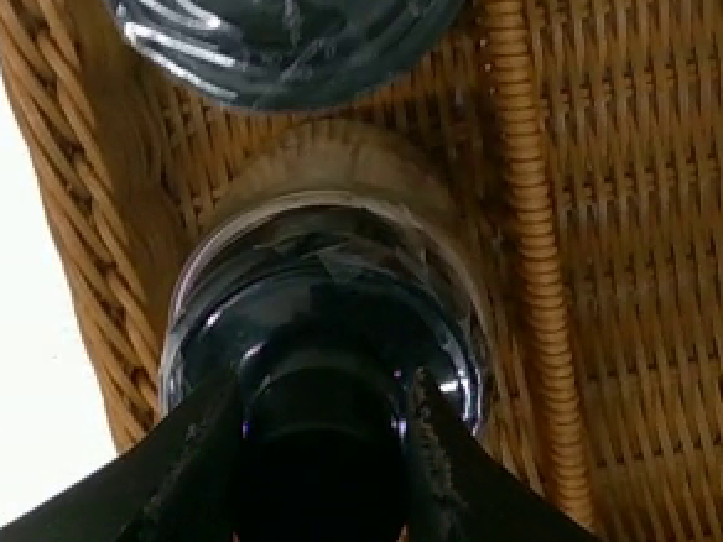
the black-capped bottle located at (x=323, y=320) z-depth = 15 centimeters
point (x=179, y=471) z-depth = 10 centimeters
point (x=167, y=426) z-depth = 12 centimeters
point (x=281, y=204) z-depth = 17 centimeters
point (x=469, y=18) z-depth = 25 centimeters
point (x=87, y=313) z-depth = 22 centimeters
